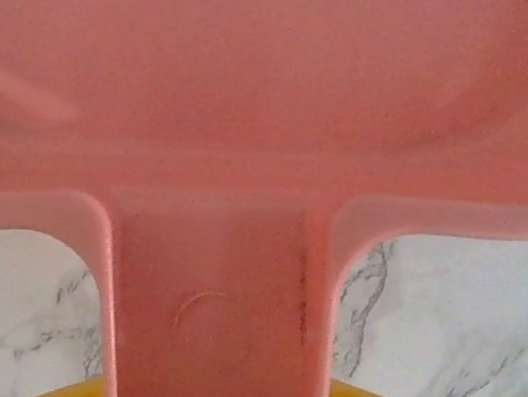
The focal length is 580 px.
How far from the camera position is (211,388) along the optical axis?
6.6cm

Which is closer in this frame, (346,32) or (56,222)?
(56,222)

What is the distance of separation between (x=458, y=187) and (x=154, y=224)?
0.041 meters

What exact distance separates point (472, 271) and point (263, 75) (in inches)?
3.25

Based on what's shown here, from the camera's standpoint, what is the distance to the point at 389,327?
0.148 meters

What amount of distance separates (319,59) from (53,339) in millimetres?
89

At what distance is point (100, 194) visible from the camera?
0.061 metres

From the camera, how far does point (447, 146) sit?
9.3cm

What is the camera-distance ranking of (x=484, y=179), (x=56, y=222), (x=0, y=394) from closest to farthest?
(x=56, y=222) < (x=484, y=179) < (x=0, y=394)

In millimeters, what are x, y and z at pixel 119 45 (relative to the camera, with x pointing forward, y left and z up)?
(90, 23, 24)

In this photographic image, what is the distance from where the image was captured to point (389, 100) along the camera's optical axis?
95 mm

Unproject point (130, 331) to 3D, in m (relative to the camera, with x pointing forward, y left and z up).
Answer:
(0.064, 0.015, -0.015)

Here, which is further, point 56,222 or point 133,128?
point 133,128

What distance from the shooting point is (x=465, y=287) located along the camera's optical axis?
0.147 m

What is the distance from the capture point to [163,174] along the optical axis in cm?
8.4

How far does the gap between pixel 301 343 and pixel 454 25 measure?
5.8cm

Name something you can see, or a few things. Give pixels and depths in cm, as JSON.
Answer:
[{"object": "handle", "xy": [211, 362], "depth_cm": 6.6}]

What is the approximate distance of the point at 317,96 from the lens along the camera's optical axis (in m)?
0.094
